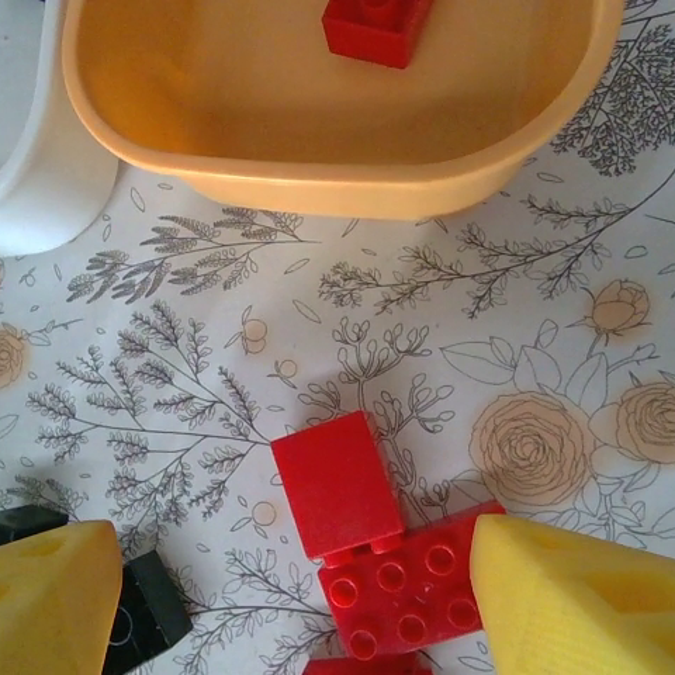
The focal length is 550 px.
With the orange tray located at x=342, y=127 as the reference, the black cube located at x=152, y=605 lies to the left in the picture.
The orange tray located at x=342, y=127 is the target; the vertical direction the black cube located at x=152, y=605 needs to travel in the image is up.
